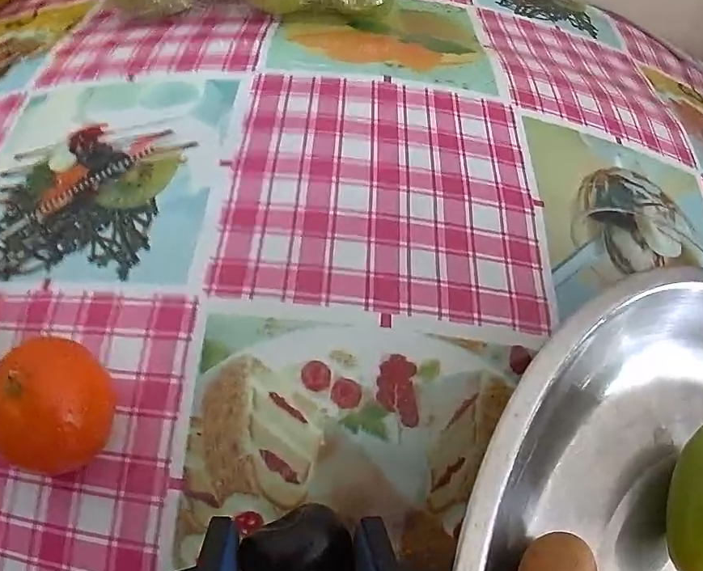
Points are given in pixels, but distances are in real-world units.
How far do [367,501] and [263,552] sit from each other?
3.9cm

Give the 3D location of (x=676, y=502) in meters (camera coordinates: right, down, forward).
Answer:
(0.109, 0.062, 0.126)

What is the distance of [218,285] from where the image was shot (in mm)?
165

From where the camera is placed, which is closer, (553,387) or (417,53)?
(553,387)

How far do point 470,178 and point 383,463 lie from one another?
12.3 centimetres

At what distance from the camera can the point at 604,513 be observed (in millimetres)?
138

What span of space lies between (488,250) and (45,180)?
18.6 cm

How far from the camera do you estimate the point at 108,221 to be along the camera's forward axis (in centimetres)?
17.7

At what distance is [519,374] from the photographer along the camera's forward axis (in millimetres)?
160

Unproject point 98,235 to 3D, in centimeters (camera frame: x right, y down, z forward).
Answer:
(-9.5, -2.3, 17.3)

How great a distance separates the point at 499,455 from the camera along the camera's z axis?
0.113 metres

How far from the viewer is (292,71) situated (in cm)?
22.7

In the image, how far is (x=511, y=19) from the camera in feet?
0.961

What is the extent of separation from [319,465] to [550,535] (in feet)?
0.238

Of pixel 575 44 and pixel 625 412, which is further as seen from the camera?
pixel 575 44

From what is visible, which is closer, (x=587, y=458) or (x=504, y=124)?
(x=587, y=458)

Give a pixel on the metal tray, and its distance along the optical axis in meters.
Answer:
(658, 335), 0.158 meters

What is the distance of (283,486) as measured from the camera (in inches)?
5.27

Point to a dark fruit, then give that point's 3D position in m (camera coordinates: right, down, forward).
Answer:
[298, 559], at (-0.012, 0.064, 0.104)
